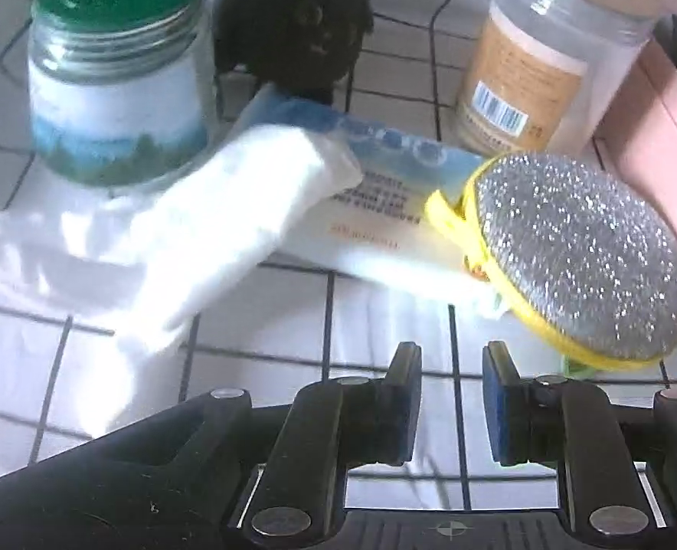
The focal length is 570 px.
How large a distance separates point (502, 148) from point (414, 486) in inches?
6.24

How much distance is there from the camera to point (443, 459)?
0.186 meters

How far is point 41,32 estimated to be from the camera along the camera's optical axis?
6.60 inches

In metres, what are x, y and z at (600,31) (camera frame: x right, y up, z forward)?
(0.104, 0.099, 0.200)

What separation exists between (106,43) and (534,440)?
6.64 inches

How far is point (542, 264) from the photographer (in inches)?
7.76

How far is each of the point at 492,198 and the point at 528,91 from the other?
0.192 feet

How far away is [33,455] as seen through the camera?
0.163 metres

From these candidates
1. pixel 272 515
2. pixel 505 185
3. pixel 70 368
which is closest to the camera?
pixel 272 515

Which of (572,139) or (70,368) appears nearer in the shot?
(70,368)

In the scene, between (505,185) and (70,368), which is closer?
(70,368)

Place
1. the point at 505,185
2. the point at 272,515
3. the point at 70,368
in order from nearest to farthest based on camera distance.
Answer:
the point at 272,515, the point at 70,368, the point at 505,185

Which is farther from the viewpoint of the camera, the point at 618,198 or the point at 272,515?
the point at 618,198

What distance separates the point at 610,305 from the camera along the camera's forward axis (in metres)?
0.195

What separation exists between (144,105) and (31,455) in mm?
123

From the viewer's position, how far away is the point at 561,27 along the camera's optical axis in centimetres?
20.4

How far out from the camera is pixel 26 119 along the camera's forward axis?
9.38 inches

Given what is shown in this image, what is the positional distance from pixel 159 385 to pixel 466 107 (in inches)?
7.25

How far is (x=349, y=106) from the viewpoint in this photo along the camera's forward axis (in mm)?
277

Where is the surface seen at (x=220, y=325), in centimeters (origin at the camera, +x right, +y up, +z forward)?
(-4.2, -1.8, 20.2)

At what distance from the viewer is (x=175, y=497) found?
68 millimetres

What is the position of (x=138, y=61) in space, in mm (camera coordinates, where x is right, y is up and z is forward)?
(-70, 68, 175)

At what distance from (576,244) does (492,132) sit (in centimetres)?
7.5
